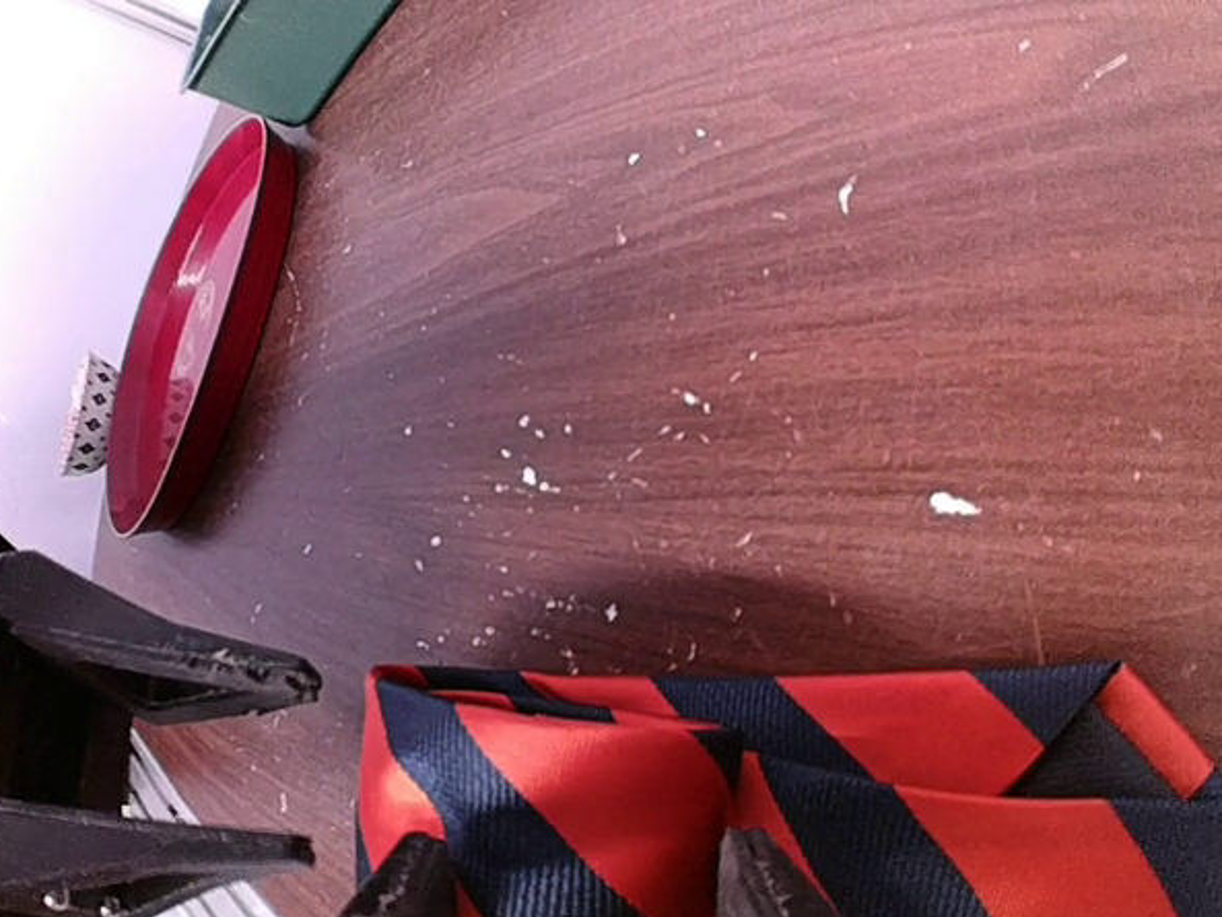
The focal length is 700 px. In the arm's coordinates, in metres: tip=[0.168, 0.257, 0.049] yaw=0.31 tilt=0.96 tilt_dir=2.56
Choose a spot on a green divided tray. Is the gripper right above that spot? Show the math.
Green divided tray: pixel (266, 56)
Going straight down, the gripper lands at: (583, 865)
Error right in the image ≈ -0.215 m
Error up in the image ≈ 0.355 m
Image right, in the arm's axes = (cos(yaw), sin(yaw)) = (cos(0.31), sin(0.31)) = (0.952, 0.305)
Image up, in the arm's axes = (-sin(yaw), cos(yaw)) = (-0.305, 0.952)
Move = error right × image right + error up × image up = -0.215 × (0.952, 0.305) + 0.355 × (-0.305, 0.952) = (-0.313, 0.272) m
Target = tip + move = (0.168, 0.257) + (-0.313, 0.272) = (-0.145, 0.529) m
Length of the move = √((-0.313)² + 0.272²) = 0.415 m
Lined up (within 0.02 m)? 0.415 ≥ 0.02, so no
